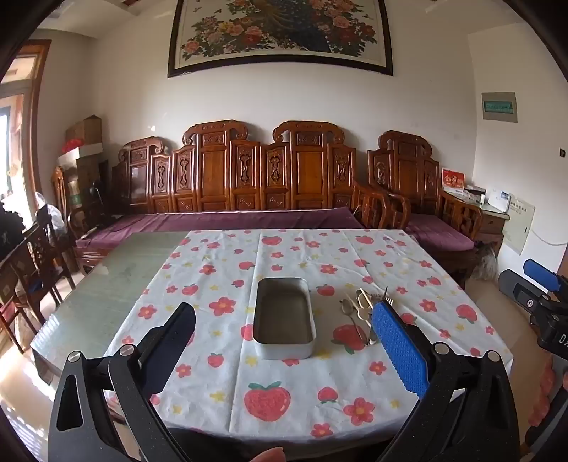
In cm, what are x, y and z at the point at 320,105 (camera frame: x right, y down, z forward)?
(27.4, -100.6, 137.7)

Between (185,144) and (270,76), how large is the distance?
833mm

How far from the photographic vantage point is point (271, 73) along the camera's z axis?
1265 mm

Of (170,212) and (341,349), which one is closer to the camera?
(341,349)

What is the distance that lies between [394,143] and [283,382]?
1720 mm

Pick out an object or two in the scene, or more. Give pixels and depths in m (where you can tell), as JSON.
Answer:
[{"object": "carved wooden sofa", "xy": [249, 185], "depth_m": 1.523}, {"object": "grey metal tin", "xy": [284, 316], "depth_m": 0.493}, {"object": "flowered tablecloth", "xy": [277, 398], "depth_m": 0.308}, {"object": "glass-topped table", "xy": [107, 295]}]

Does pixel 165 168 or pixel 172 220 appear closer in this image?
pixel 172 220

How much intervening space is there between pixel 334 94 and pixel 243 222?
1.163 metres

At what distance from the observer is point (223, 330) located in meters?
0.453

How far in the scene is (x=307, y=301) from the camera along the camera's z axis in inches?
20.17

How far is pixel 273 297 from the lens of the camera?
555 mm

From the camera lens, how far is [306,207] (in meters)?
1.554

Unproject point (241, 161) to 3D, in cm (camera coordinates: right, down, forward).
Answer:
(-30.2, -57.7, 148.8)

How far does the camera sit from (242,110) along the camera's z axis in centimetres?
139.3

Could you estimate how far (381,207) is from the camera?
44.77 inches

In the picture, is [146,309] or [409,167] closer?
[146,309]

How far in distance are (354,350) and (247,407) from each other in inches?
9.59

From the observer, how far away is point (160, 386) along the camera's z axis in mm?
65
